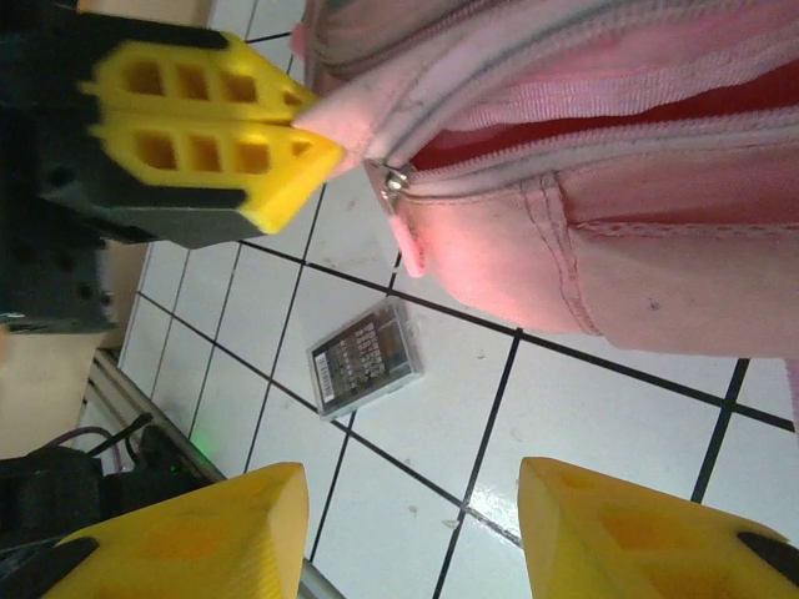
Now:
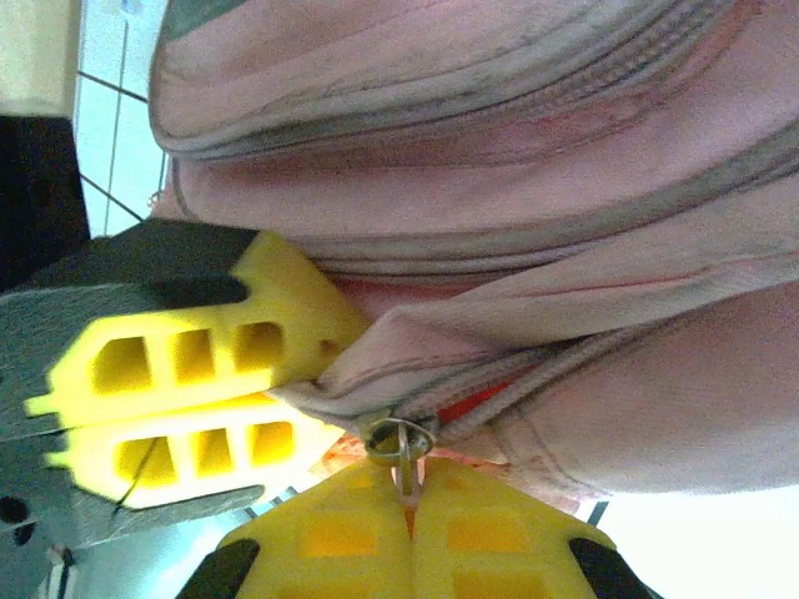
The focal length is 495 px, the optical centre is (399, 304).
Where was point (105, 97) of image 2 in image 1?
hidden
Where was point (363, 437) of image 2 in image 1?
moved
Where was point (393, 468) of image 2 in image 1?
moved
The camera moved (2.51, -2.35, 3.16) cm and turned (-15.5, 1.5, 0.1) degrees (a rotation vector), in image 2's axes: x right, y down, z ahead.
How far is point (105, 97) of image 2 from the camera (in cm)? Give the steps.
Match in image 1: hidden, so can't triangulate
Estimated depth ≈ 46.8 cm
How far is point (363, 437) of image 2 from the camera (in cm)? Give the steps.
Match in image 1: it moved, so can't triangulate
Estimated depth ≈ 8.8 cm
